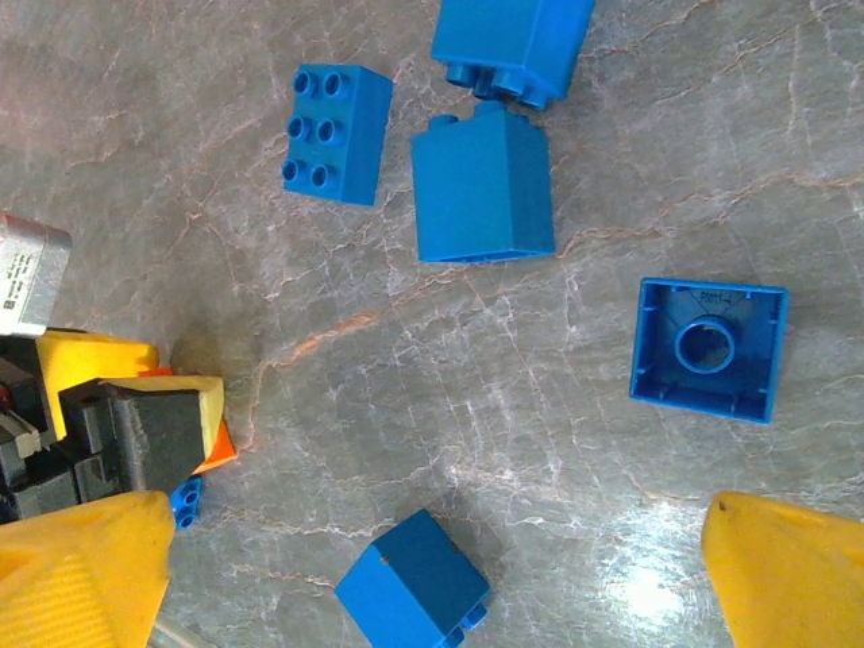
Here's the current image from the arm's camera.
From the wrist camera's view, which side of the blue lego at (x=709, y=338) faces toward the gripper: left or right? Left.
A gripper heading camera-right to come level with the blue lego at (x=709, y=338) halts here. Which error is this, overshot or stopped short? Stopped short.
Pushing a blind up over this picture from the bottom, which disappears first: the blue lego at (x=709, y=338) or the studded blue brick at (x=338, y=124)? The blue lego.
